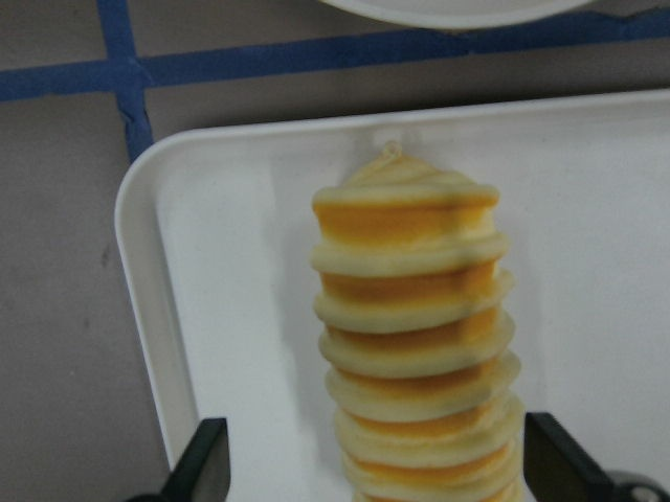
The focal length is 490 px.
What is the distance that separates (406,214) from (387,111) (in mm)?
46

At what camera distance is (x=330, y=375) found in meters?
0.168

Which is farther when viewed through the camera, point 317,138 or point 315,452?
point 315,452

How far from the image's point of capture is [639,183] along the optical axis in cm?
17.0

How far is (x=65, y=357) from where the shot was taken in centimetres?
20.2

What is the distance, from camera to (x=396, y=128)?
0.165 m

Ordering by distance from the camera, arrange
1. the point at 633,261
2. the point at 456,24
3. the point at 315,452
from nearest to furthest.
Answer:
the point at 456,24 < the point at 633,261 < the point at 315,452

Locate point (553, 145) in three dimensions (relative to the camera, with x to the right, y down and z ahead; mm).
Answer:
(74, -36, 167)

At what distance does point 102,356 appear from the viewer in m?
0.201

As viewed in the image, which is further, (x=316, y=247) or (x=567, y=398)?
(x=567, y=398)

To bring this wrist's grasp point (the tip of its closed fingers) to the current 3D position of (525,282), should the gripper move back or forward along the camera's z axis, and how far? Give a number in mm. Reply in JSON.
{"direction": "forward", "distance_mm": 23}

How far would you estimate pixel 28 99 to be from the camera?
0.170 meters

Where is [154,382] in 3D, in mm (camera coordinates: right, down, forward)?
(-70, 50, 187)

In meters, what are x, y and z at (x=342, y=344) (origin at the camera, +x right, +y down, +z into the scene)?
(0.002, 0.030, 0.154)

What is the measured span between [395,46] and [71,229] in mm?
136

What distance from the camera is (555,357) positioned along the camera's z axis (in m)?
0.192

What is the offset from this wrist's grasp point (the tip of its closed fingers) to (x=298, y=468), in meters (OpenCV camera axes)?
(-0.029, 0.037, 0.053)

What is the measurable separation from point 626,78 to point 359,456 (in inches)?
6.11

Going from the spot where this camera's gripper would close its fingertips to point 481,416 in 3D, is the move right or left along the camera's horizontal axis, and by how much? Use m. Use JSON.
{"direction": "right", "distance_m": 0.035}

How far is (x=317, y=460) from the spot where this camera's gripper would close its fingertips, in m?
0.065

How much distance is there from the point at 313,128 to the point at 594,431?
168 millimetres

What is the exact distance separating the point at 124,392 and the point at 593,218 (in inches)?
7.81

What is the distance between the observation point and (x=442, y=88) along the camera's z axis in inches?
6.45

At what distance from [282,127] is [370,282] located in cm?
5.9

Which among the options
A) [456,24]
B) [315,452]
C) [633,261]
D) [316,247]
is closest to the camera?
[456,24]

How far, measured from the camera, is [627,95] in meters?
0.150

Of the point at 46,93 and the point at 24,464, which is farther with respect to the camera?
the point at 24,464
